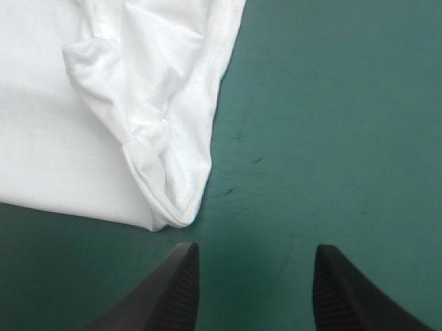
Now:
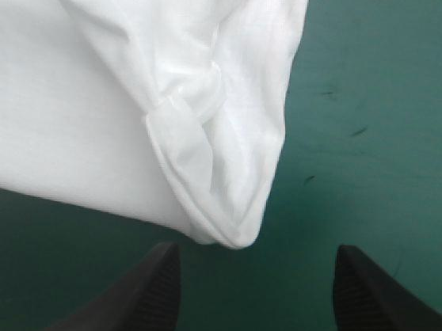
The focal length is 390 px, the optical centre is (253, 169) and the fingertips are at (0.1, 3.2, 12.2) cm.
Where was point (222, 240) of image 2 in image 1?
[172, 219]
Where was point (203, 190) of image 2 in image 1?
[158, 190]
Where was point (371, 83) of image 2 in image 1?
[262, 131]
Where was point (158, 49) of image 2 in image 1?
[130, 111]
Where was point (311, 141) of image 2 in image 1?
[228, 167]
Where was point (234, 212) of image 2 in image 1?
[179, 208]
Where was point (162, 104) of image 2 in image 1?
[133, 139]
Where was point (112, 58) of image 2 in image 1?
[103, 115]
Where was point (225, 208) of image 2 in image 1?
[174, 205]
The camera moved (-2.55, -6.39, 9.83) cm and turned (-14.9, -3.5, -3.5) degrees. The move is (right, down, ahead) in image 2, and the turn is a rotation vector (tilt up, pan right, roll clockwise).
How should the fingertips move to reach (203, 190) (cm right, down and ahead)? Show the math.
Match in image 1: (158, 190)
Lens distortion: small
With the camera's turn undone = (158, 190) rotated by (14.9, 3.5, 3.5) degrees = (183, 83)
Shift in y = 83 - 190 = -107 px
Pixels from centre = 83 - 169 = -86 px
Depth = (focal length × move down - pixels from centre × move ahead) / shift = (390 × (-6.39) - (-86) × 9.83) / (-107) = (-2492.1 - (-845.38)) / (-107) = -1646.72 / (-107) = 15.4 cm
Right of the camera = (x - centre x) × depth / focal length = (203 - 253) × 15.4 / 390 = -2.0 cm
Down from the camera = (y - centre y) × depth / focal length = (190 - 169) × 15.4 / 390 = 0.8 cm
From the fingertips = (right, down, depth) - fingertips = (-2.0, 0.8, 15.4) - (0.1, 3.2, 12.2) = (-2.1, -2.4, 3.2) cm
Would the fingertips close on that exact spot? no
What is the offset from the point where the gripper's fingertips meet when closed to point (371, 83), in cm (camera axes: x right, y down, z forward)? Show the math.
Match in image 1: (262, 131)
Lens distortion: small
With the camera's turn undone = (262, 131) rotated by (14.9, 3.5, 3.5) degrees = (293, 25)
Shift in x = 293 - 371 = -78 px
Pixels from centre = 293 - 253 = 40 px
Depth = (focal length × move right - pixels from centre × move ahead) / shift = (390 × (-2.55) - 40 × 9.83) / (-78) = (-994.5 - 393.2) / (-78) = -1387.7 / (-78) = 17.8 cm
Right of the camera = (x - centre x) × depth / focal length = (371 - 253) × 17.8 / 390 = 5.4 cm
Down from the camera = (y - centre y) × depth / focal length = (83 - 169) × 17.8 / 390 = -3.9 cm
From the fingertips = (right, down, depth) - fingertips = (5.4, -3.9, 17.8) - (0.1, 3.2, 12.2) = (5.3, -7.1, 5.6) cm
Would the fingertips close on that exact spot? no
